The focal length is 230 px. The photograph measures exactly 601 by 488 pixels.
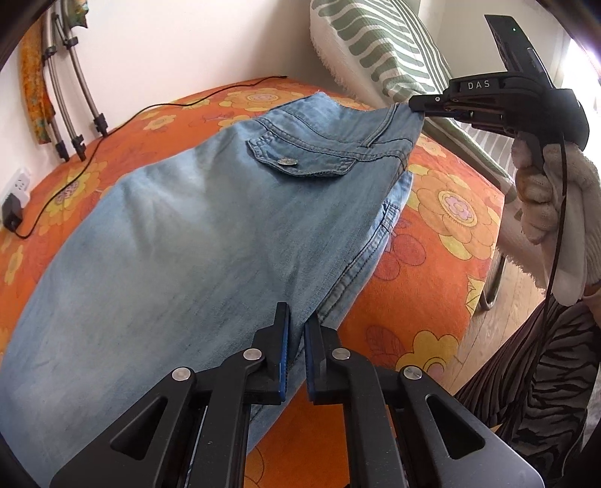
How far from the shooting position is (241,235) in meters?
0.165

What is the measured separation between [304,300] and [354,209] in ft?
0.259

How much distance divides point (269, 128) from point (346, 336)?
22.2cm

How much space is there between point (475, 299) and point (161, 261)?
264mm

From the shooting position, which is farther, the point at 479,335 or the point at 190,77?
the point at 479,335

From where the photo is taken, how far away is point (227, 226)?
0.553 feet

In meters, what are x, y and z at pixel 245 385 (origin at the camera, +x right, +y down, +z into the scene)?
(-0.016, 0.041, 0.061)

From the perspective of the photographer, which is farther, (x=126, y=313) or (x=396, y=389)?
(x=126, y=313)

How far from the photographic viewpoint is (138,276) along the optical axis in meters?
0.139

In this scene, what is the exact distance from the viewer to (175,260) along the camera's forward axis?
0.490 ft

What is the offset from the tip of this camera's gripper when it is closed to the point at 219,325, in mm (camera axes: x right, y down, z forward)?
(-46, 11, -2)

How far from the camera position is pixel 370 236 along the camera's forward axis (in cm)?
15.8

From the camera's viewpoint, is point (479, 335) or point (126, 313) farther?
point (479, 335)

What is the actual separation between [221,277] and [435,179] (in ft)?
0.958

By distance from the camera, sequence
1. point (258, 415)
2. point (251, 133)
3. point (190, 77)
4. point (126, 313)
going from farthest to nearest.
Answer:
point (190, 77) → point (251, 133) → point (126, 313) → point (258, 415)

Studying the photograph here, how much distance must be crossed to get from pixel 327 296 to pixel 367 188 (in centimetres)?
9.1

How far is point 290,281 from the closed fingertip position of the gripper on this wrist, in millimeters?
20

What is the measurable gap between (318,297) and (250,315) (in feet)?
0.138

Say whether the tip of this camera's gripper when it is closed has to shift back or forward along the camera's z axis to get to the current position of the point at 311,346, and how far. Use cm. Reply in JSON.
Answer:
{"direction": "back", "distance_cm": 4.6}

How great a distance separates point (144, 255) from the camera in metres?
0.147

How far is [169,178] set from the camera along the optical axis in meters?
0.186

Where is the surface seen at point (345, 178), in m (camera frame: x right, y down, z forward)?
(0.041, -0.060, 0.185)

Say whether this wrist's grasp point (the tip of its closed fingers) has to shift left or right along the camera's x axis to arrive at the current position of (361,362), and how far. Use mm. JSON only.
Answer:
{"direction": "right", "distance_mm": 22}

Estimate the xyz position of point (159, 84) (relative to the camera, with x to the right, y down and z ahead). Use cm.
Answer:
(-28.5, -34.6, 32.8)

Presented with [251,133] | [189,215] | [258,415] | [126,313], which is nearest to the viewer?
[258,415]

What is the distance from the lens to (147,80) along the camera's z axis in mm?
299

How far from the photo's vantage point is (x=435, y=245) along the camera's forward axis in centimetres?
19.3
